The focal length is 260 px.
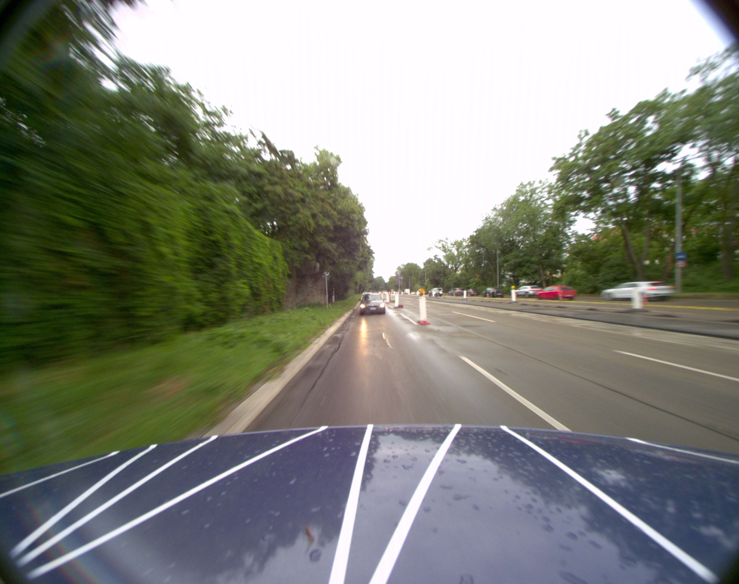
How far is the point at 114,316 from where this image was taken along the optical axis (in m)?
5.40

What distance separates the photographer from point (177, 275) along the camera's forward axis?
22.9ft

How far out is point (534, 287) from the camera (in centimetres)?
3350

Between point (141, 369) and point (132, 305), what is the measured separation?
6.45 ft

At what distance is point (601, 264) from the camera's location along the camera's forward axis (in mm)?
28543

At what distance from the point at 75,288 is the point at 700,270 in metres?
38.8

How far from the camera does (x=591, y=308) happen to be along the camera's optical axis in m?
15.0

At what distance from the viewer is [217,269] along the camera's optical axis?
9.07 m

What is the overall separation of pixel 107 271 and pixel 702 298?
31.6 m

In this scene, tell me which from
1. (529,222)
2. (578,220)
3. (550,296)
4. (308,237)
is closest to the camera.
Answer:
(308,237)

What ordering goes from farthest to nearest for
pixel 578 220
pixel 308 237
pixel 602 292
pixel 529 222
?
pixel 529 222 > pixel 578 220 > pixel 602 292 > pixel 308 237

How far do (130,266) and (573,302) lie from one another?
2683cm

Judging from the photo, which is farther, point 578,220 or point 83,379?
point 578,220

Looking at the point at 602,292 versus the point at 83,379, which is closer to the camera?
the point at 83,379

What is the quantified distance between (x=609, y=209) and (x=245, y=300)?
36.3 meters

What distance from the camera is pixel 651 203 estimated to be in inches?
867

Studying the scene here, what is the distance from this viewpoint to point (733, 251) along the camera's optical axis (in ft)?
61.2

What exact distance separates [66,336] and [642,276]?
35.7 metres

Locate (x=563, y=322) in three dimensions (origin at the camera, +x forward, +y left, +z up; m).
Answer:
(11.01, -8.17, -1.18)

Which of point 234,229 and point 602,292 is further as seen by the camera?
point 602,292

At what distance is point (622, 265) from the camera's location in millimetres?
26542

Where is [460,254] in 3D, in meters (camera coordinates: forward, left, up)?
(66.10, -22.90, 10.24)

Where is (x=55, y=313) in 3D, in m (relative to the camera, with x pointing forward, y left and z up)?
(4.48, 5.45, -0.33)
